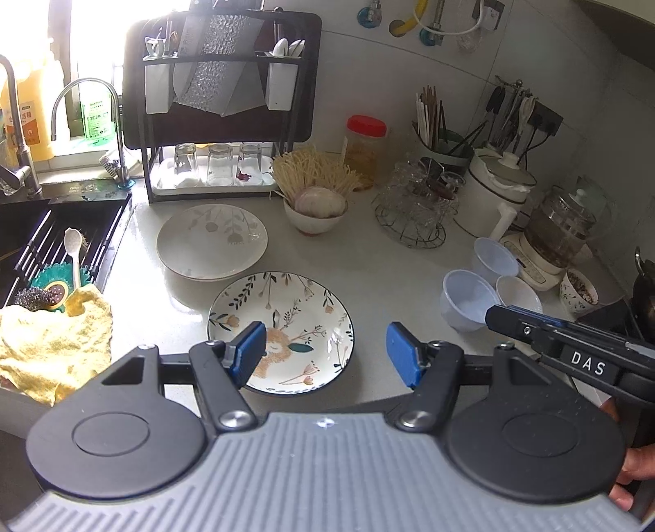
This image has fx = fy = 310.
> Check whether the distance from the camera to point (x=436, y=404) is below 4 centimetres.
no
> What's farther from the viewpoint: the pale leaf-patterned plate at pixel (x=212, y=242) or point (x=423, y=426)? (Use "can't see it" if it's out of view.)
The more distant is the pale leaf-patterned plate at pixel (x=212, y=242).
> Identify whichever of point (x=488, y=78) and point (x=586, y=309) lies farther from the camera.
Farther: point (x=488, y=78)
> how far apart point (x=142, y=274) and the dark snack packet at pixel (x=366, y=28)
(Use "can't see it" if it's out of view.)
can't see it
